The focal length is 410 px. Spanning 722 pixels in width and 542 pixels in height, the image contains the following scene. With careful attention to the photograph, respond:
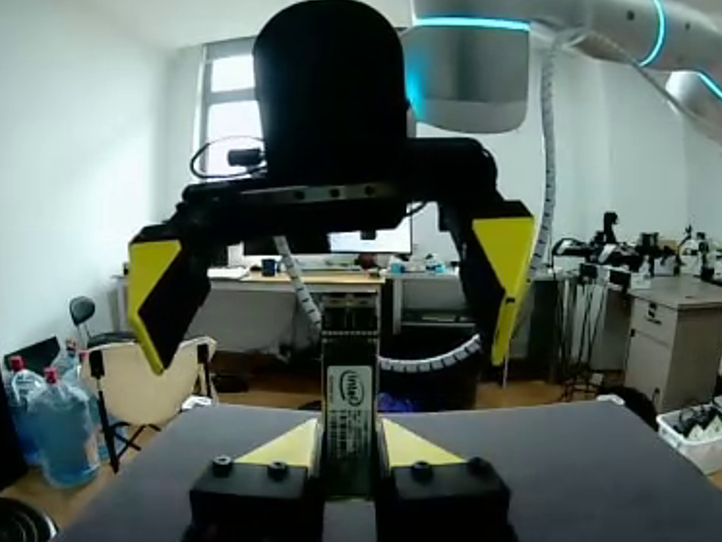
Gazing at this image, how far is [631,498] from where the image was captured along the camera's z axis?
311 mm

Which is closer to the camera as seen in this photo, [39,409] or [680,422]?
[39,409]

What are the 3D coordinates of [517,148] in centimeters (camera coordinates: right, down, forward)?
(116.6, -90.7, 276.9)

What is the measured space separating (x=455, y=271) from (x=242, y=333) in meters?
1.633

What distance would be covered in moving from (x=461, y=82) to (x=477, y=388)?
2473 millimetres

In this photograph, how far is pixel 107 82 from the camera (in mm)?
2156

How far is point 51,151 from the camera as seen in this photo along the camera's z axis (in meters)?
1.771

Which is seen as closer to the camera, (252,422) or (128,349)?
(252,422)

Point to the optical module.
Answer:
(347, 388)

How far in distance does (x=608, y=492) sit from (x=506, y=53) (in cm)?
43.9

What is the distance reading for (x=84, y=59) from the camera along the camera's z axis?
1.884m

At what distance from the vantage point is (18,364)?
1.324m

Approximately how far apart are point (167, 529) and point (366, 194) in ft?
1.153

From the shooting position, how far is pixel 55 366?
1.492m

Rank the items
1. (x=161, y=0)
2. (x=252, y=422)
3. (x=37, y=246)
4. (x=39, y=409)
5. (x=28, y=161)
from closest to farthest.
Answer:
(x=252, y=422)
(x=39, y=409)
(x=28, y=161)
(x=37, y=246)
(x=161, y=0)

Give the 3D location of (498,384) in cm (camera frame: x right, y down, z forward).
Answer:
(92.7, 75.9, 256.1)

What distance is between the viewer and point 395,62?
15.8cm

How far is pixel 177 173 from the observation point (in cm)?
303.5
